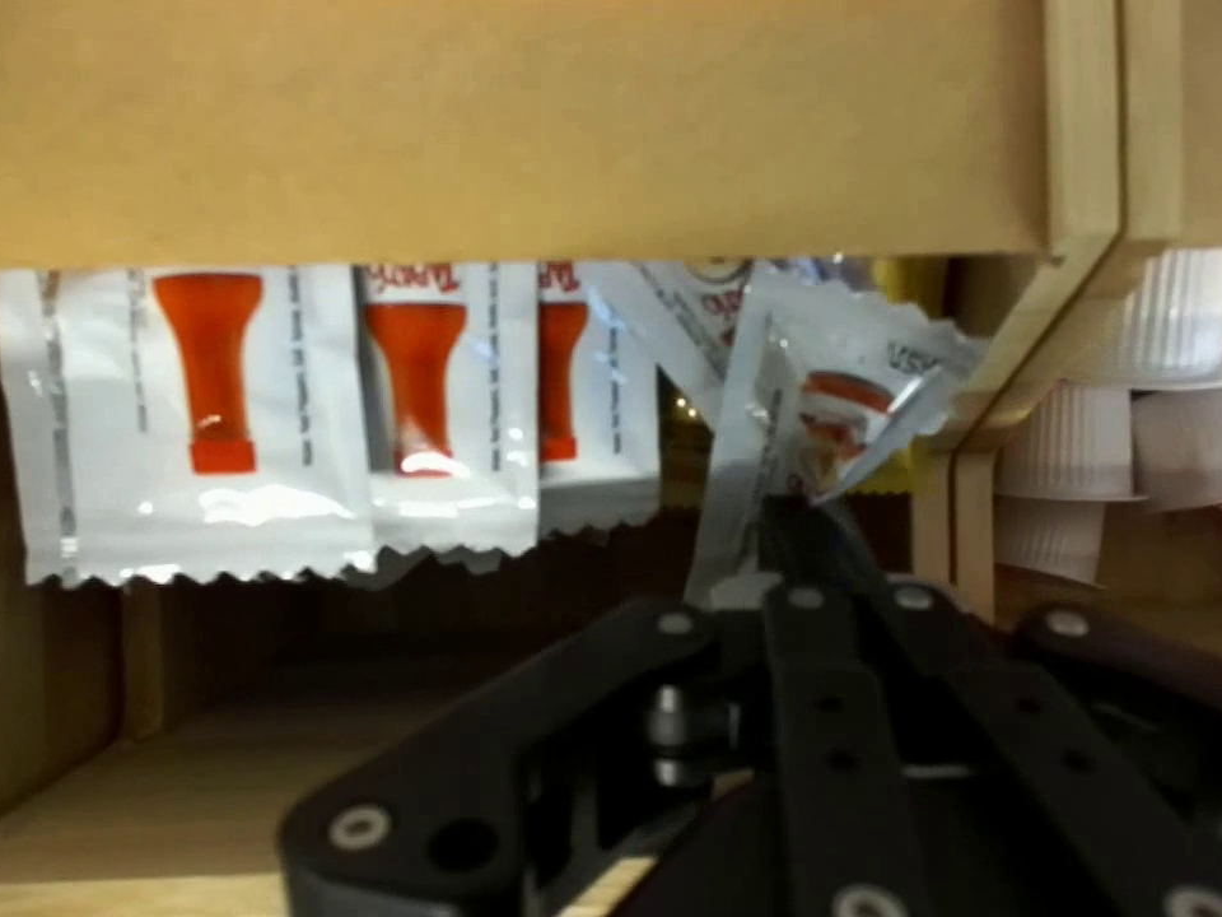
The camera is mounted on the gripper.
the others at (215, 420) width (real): 0.051 m
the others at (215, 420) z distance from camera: 0.130 m
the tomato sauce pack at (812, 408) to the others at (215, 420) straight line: 0.087 m
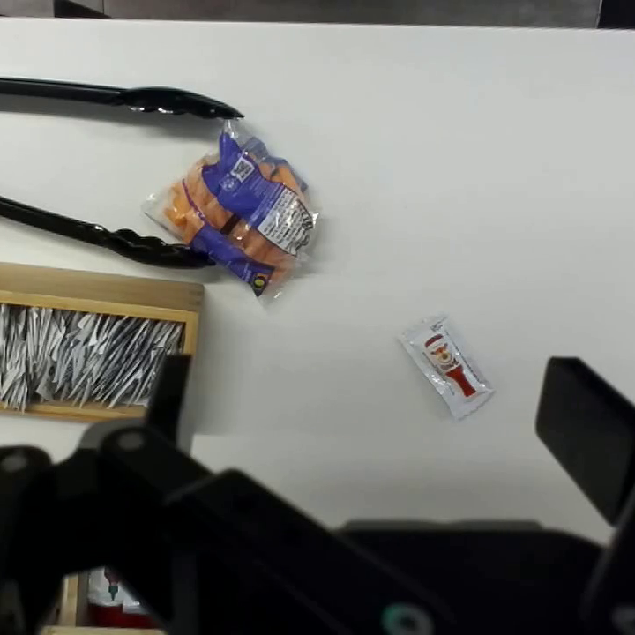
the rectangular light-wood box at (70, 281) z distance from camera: 0.452 m
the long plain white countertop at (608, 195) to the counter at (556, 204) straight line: 0.037 m
